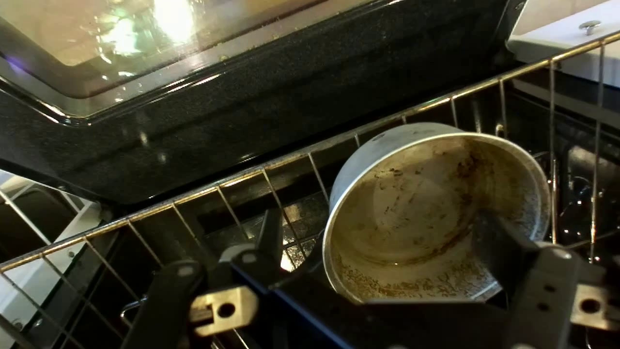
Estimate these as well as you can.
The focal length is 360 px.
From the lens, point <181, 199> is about 0.278 m away.
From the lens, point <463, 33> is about 0.416 m away.
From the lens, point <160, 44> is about 0.356 m away.
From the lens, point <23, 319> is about 0.413 m away.
